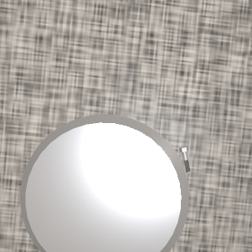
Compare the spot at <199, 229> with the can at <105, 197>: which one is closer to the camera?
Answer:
the can at <105, 197>
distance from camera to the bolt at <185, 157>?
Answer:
22.6cm
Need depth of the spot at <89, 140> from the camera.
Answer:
12.8cm
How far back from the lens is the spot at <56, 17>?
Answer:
24.8cm
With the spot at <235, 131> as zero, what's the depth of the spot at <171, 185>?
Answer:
-10.5cm
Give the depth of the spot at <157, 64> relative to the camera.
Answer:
23.8cm
